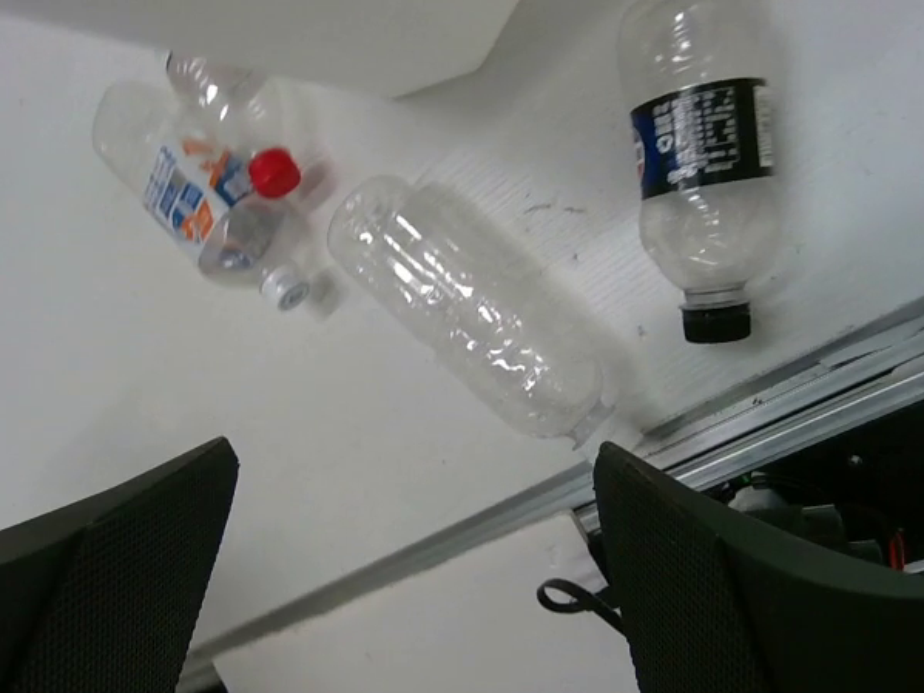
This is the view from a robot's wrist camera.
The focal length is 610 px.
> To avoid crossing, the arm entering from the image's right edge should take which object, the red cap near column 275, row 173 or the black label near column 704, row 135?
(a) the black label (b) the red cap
(a)
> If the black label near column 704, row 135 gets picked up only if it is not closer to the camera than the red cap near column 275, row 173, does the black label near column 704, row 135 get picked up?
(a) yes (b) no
(b)
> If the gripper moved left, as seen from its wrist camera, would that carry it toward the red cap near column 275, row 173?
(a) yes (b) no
(a)
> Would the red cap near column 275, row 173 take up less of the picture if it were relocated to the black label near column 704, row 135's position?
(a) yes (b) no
(b)
